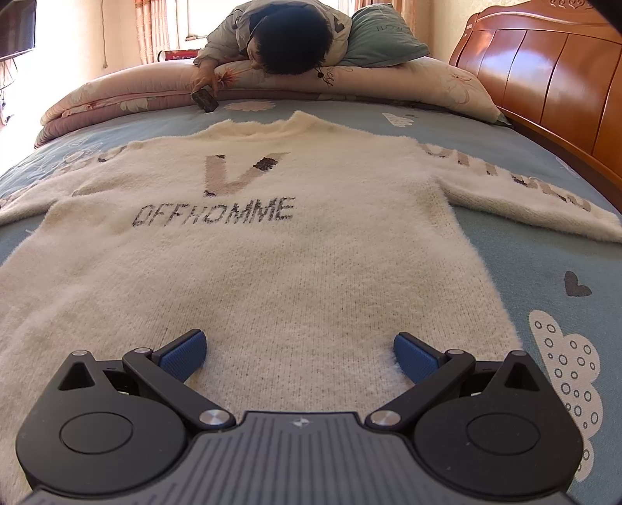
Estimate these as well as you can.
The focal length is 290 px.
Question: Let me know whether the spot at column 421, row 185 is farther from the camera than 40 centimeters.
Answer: no

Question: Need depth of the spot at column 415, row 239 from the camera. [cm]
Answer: 20.7 centimeters

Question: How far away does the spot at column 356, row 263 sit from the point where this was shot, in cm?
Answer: 18.8 centimeters

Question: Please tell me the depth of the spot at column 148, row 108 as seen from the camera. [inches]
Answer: 33.0 inches

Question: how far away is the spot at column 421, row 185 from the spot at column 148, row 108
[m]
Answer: 1.027 meters

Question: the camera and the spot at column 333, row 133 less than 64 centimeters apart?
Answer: yes

